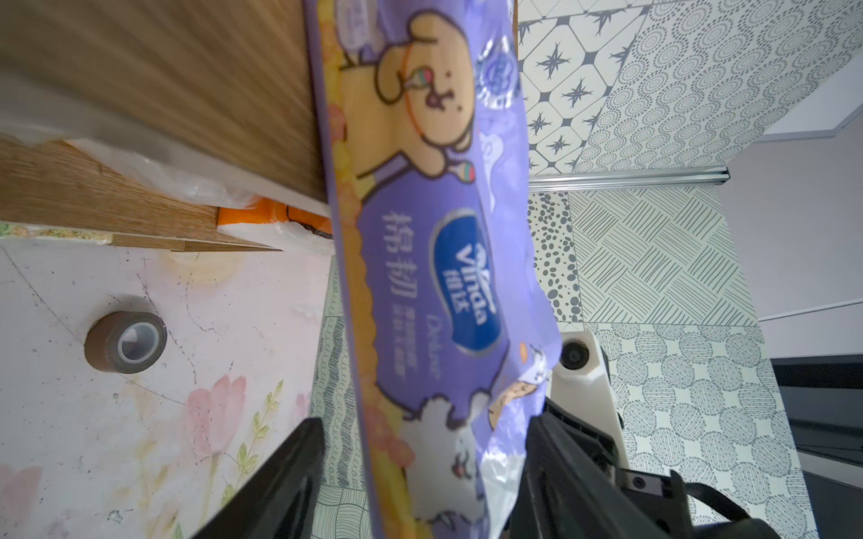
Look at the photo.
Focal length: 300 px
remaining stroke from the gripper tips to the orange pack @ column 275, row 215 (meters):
0.138
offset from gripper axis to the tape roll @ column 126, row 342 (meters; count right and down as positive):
-0.294, 0.112
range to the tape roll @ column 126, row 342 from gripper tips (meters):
0.357
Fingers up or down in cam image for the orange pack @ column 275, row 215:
up
